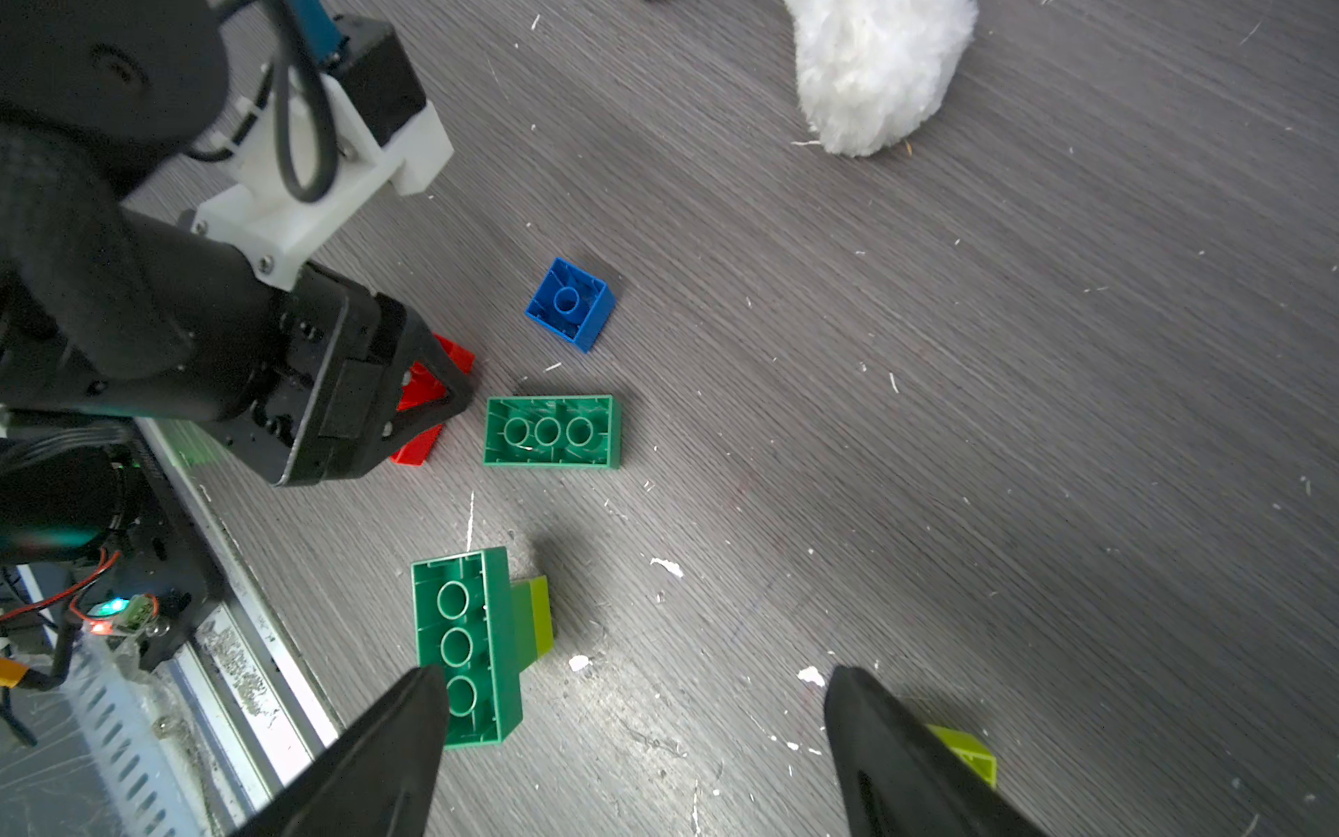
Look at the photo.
Operator: Hey, how wide's the blue brick? Report lengths in inches. Digits only.
Robot: 1.5
